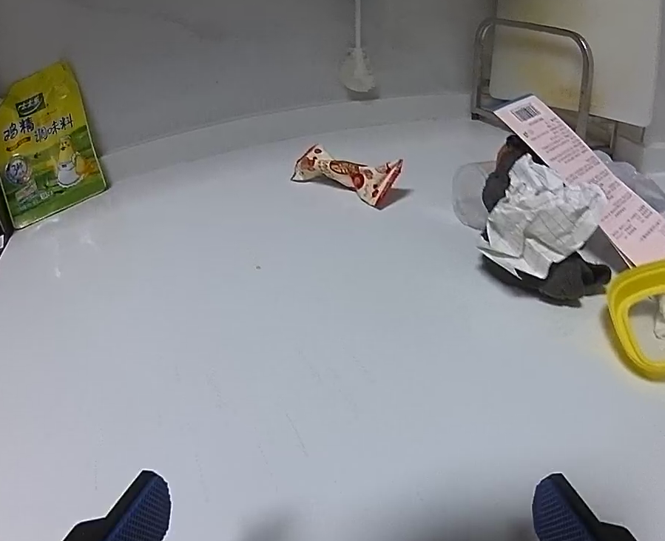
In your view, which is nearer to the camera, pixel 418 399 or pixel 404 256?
pixel 418 399

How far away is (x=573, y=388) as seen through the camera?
20.6cm

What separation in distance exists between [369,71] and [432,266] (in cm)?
38.6

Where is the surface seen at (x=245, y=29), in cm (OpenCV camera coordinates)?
(-10.8, -30.6, 50.6)

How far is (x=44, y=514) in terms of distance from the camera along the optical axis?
0.157 m

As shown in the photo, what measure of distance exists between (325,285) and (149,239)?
180 millimetres

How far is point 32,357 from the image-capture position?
9.98 inches

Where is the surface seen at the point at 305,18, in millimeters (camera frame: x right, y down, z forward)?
(-37, -330, 523)

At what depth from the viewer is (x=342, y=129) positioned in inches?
24.25

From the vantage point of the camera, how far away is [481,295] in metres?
0.277

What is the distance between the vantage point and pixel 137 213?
1.408 ft

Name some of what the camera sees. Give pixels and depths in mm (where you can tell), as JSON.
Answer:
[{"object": "pink receipt", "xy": [589, 179]}, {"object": "red snack wrapper", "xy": [348, 173], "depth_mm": 408}, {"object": "white counter", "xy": [277, 334], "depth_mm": 256}, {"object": "yellow seasoning pouch", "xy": [44, 149], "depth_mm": 452}]

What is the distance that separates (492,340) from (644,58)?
40.9 cm

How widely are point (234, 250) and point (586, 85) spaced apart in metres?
0.439

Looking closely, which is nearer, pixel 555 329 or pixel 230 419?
pixel 230 419

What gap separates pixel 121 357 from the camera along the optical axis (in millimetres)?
248

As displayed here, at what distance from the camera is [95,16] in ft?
1.395

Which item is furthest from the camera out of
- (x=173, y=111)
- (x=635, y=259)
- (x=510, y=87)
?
(x=510, y=87)
